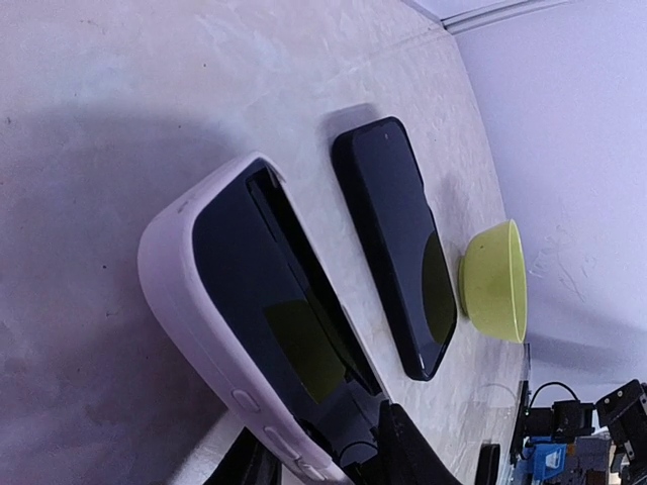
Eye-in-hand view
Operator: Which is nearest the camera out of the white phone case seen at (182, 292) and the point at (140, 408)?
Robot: The white phone case seen at (182, 292)
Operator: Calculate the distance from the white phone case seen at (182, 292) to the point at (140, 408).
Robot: 4.7 cm
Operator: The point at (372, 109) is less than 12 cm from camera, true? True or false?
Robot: False
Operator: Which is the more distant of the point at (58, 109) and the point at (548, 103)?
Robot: The point at (548, 103)
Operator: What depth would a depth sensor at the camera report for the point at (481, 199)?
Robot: 43.1 cm
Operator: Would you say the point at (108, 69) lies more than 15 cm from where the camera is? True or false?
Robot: False
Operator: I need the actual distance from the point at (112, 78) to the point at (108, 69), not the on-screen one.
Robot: 0.3 cm
